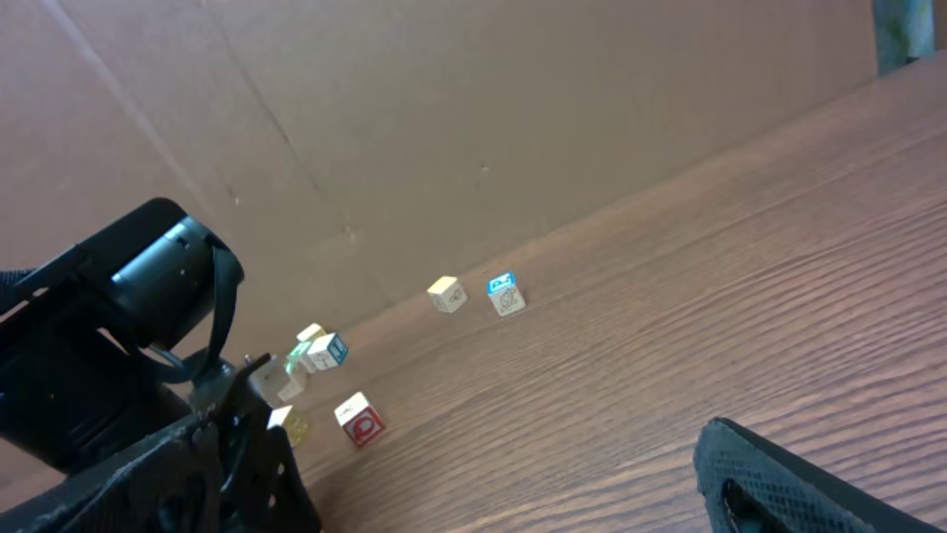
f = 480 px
1. Q: lateral offset of the pale wooden cube @ 505,295 from the end effector's fingertips.
[A] 34 mm to the left
[B] 34 mm to the right
[B]
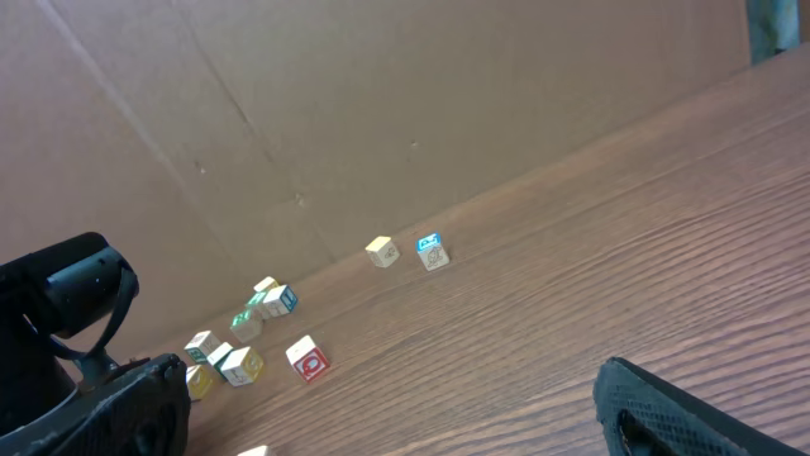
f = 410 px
2. Q: lateral offset of the pale wooden cube @ 243,365 from the end effector's fingertips.
[A] 183 mm to the left
[B] 183 mm to the right
[A]
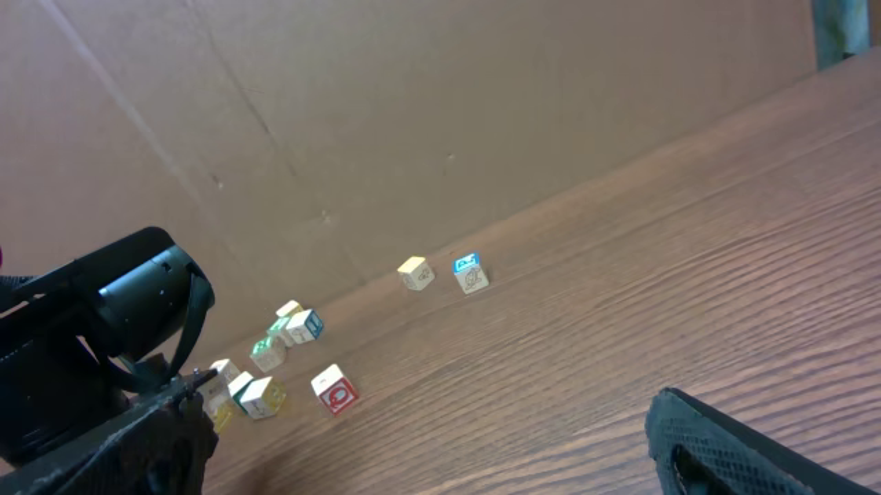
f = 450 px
3. Q: lateral offset of the pale wooden cube @ 470,274 from the end effector's fingertips.
[A] 34 mm to the right
[B] 34 mm to the left
[A]
